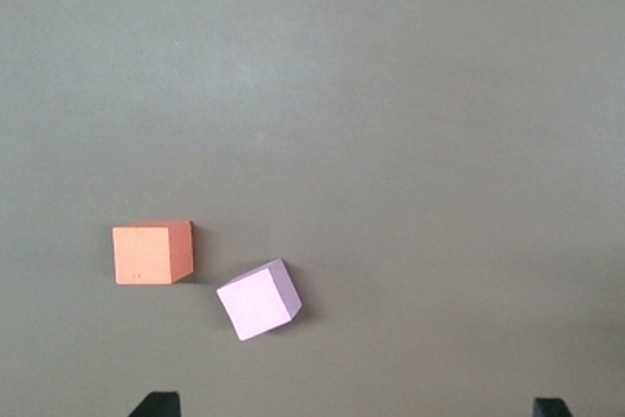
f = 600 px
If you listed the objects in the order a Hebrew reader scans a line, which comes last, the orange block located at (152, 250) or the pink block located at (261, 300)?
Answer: the orange block
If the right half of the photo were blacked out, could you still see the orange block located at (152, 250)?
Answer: yes
